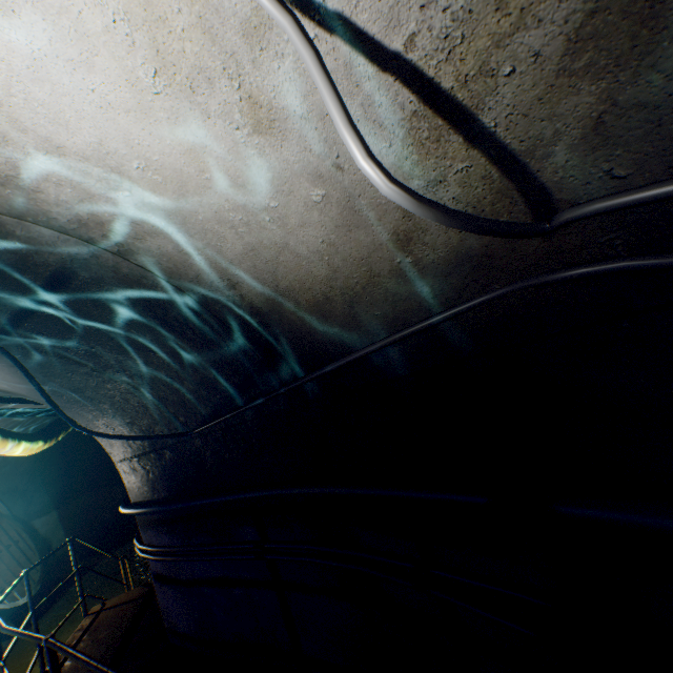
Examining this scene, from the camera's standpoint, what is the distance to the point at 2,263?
87.3 inches

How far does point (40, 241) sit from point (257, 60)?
6.17 feet

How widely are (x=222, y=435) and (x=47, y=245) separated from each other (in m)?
1.97

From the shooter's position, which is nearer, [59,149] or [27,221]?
[59,149]

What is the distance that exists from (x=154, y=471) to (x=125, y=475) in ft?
2.45

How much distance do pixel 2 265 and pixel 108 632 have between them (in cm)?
536

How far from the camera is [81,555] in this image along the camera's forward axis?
10875 mm

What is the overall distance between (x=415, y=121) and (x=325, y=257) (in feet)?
2.36

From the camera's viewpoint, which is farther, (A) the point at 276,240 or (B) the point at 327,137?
(A) the point at 276,240

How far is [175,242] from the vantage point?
1938mm

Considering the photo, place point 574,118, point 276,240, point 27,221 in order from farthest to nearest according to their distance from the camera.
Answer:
point 27,221
point 276,240
point 574,118

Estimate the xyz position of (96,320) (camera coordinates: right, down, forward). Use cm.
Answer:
(-197, -13, 275)

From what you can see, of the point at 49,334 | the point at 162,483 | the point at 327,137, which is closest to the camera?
the point at 327,137

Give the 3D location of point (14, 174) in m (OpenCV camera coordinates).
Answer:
(-1.55, -0.78, 1.62)

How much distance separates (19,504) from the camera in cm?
919

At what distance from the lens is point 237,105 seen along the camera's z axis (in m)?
1.22

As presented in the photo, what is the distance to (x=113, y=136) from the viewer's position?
1.41 meters

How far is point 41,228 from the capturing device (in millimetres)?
1981

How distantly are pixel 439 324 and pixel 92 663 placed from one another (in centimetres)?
273

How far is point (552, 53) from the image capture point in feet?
2.54

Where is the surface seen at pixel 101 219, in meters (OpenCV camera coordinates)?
(-1.31, -0.65, 1.88)

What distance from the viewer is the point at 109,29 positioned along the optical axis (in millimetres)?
1079

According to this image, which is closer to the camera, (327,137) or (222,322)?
(327,137)
